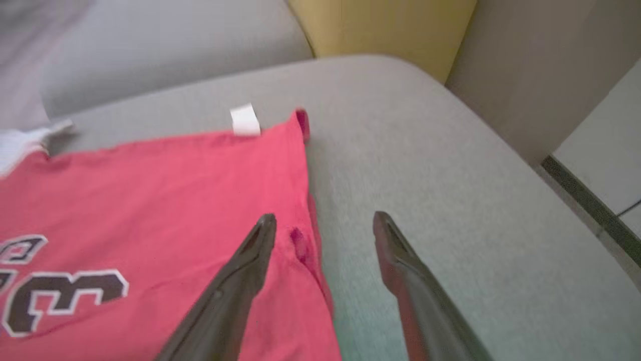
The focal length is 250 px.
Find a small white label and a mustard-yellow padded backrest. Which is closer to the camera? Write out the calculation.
Small white label: at (246, 124), depth ≈ 26.2 cm
Mustard-yellow padded backrest: at (410, 29), depth ≈ 45.7 cm
Comparison: 26.2 < 45.7
Answer: small white label
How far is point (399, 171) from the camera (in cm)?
22.8
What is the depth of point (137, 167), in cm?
22.1
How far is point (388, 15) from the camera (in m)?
0.43
